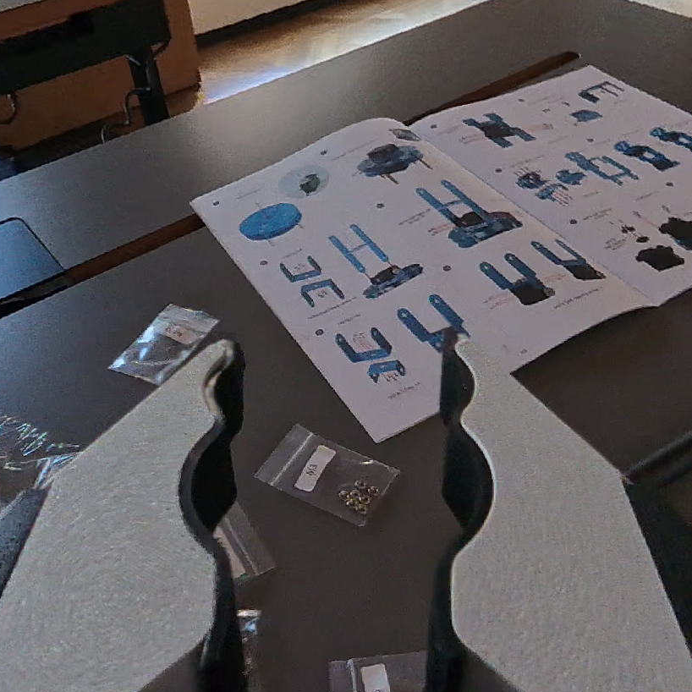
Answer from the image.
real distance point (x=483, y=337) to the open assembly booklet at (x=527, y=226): 11.2 centimeters
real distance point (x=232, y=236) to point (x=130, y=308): 9.7 centimeters
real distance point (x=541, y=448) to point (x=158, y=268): 42.8 centimeters
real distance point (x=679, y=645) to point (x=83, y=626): 6.4 centimeters
